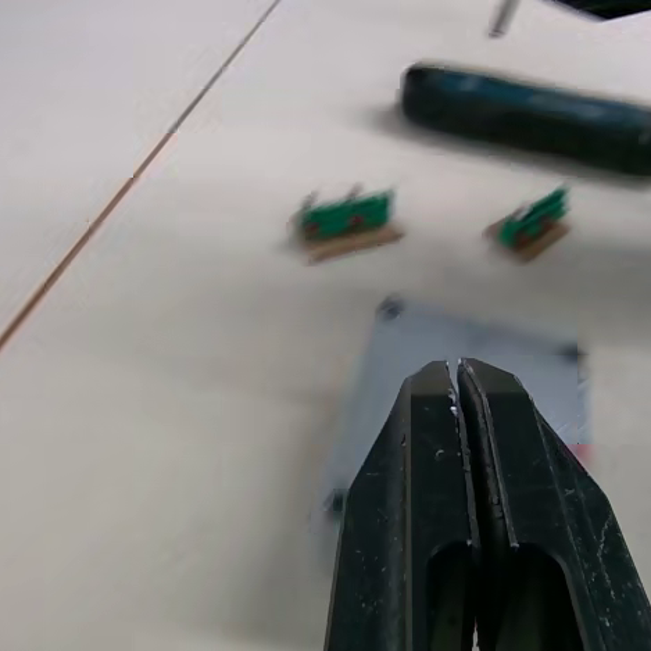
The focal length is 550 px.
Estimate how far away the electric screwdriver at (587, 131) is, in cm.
31.1
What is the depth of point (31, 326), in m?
0.223
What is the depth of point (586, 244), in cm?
29.4
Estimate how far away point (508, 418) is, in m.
0.071
